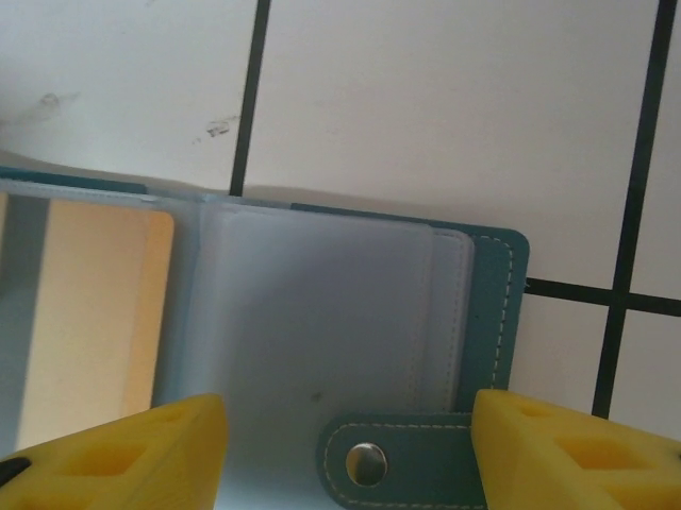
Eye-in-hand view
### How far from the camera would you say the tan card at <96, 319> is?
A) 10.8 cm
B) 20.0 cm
A) 10.8 cm

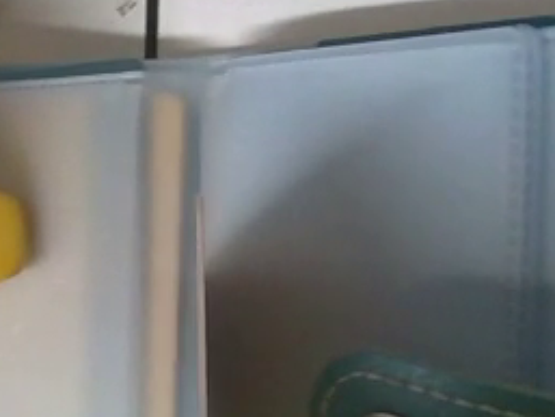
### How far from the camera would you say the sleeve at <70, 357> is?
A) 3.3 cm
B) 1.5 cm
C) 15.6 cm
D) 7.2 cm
C) 15.6 cm

